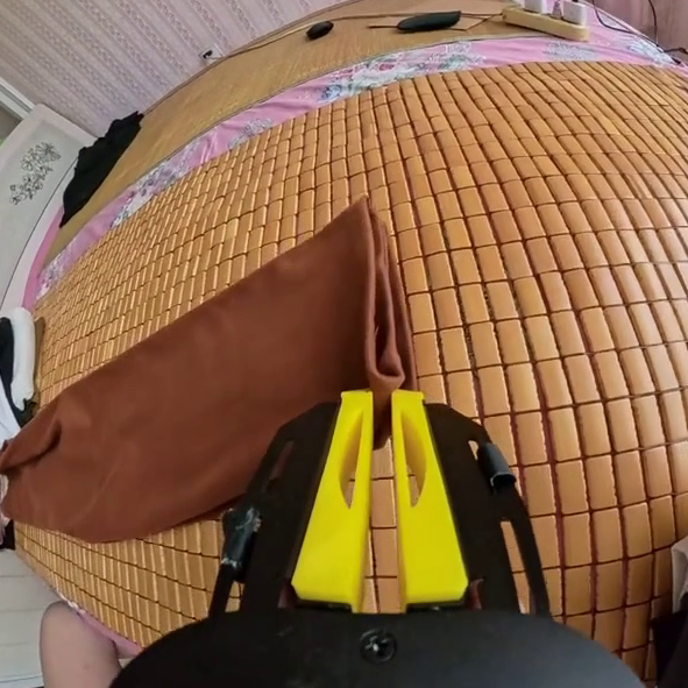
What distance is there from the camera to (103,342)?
0.541 meters

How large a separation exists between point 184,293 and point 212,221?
5.14 inches

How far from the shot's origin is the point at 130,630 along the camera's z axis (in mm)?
293

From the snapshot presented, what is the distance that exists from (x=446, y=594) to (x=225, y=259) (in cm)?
46.5

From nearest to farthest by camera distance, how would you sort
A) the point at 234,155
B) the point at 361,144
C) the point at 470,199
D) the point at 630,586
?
the point at 630,586 → the point at 470,199 → the point at 361,144 → the point at 234,155

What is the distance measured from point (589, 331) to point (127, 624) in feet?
2.185

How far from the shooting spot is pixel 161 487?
31.9cm

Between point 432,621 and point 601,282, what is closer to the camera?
point 432,621

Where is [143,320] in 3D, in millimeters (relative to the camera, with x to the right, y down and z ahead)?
(-328, -47, 490)

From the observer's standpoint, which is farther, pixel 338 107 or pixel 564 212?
pixel 338 107

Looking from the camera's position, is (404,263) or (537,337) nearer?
(537,337)

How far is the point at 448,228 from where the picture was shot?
312mm

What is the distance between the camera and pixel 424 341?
0.277 m

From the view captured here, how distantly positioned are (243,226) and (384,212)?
21.2cm

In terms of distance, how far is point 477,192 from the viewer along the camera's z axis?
31.5 centimetres

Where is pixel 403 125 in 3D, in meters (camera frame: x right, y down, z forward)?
(0.075, -0.315, 0.412)

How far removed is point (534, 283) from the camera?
0.255 m

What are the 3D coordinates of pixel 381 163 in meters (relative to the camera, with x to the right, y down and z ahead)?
(0.042, -0.234, 0.392)

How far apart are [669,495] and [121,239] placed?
101.4 centimetres

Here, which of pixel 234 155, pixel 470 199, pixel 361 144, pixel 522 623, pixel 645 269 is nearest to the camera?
pixel 522 623

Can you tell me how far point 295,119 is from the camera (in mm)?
541

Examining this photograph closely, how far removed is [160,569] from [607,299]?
55.7 centimetres

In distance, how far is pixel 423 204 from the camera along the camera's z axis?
33.7 centimetres
